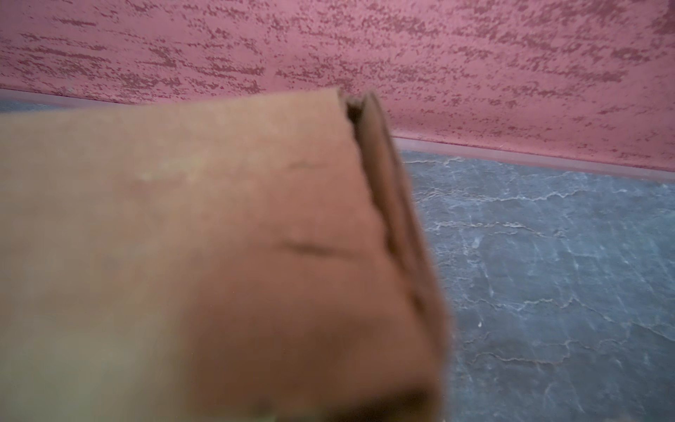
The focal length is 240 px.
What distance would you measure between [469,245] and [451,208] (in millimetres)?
33

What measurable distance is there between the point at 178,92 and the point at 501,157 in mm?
342

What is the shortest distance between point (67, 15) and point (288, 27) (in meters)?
0.189

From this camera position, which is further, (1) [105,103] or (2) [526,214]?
(1) [105,103]

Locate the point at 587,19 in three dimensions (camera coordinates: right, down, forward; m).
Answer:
(0.168, -0.115, 0.156)

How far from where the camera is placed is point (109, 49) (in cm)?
21.8

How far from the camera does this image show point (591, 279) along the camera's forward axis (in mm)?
186

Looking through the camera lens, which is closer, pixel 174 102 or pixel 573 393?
pixel 573 393

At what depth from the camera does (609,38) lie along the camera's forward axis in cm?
16.4

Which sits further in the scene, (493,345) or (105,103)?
(105,103)

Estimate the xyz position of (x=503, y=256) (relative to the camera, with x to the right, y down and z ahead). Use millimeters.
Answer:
(138, 39, 192)

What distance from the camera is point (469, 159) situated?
23.4 centimetres

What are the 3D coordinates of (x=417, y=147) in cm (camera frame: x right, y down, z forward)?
(8.6, -5.5, 24.3)

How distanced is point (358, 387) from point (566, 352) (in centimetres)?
19.0

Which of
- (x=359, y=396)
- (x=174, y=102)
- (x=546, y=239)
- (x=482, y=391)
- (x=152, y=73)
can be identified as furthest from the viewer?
(x=174, y=102)

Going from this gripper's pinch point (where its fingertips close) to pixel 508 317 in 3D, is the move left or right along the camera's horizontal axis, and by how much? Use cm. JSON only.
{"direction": "right", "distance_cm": 12.8}

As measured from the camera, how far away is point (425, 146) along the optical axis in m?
0.244

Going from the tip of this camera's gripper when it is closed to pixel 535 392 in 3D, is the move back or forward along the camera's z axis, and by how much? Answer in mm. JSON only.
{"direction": "forward", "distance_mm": 58}

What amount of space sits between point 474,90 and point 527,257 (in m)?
0.139

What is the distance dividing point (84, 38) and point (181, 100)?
82 millimetres

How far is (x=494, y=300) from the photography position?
6.96 inches

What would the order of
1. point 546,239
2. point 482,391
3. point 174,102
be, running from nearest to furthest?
point 482,391 < point 546,239 < point 174,102

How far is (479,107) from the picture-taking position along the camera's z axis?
221 mm

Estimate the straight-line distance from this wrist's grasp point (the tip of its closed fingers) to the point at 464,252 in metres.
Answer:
0.146

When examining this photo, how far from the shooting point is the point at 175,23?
0.190m

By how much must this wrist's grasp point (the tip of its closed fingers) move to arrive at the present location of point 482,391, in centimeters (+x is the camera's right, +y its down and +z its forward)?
(9.6, 6.2, 5.8)

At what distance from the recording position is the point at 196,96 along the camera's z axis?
9.92 inches
